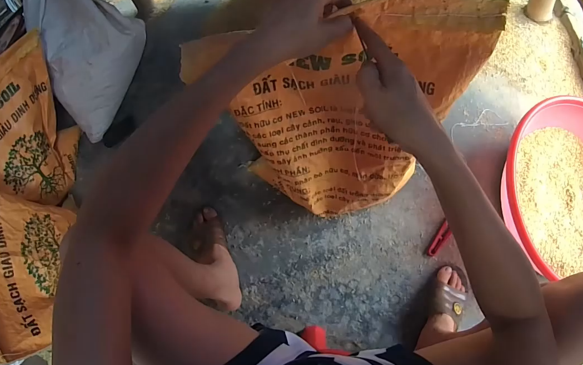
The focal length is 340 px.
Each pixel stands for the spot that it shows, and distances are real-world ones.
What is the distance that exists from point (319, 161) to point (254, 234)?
0.251 m

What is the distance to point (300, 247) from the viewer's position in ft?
2.325

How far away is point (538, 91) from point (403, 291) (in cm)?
66.3

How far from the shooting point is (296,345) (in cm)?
48.2

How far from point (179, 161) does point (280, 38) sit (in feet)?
0.446

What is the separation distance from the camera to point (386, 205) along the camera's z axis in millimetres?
706

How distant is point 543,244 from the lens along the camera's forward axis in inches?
23.81

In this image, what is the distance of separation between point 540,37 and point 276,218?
0.960m

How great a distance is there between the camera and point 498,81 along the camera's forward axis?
76.2cm

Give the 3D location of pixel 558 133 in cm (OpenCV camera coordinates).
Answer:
(66.3, -12.7, 66.0)

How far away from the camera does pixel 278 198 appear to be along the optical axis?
0.739 m

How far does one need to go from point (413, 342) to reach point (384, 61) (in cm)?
54.9

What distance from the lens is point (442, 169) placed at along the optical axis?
27.5 cm

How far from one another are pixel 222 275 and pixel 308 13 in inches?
18.88

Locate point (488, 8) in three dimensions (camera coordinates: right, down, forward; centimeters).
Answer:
(21.9, -20.3, 30.7)

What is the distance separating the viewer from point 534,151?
2.142 ft

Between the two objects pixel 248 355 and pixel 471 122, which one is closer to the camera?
pixel 248 355

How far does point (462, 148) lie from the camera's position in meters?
0.732

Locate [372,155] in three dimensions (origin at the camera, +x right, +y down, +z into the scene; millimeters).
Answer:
(128, -44, 534)
